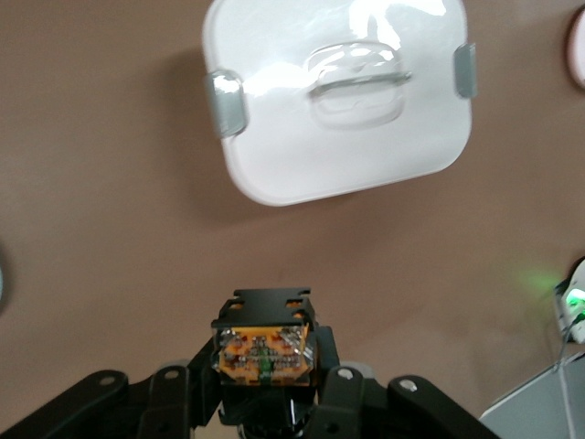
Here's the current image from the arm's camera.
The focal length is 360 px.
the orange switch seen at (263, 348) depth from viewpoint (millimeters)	121
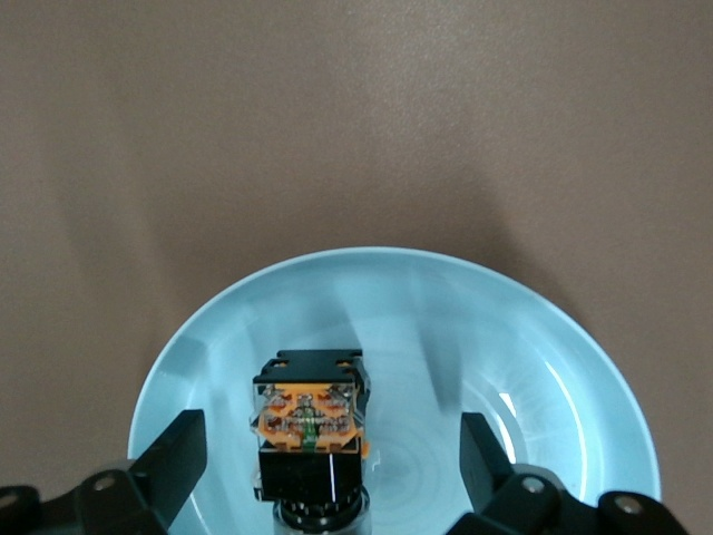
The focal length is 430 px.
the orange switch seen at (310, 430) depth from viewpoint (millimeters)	140
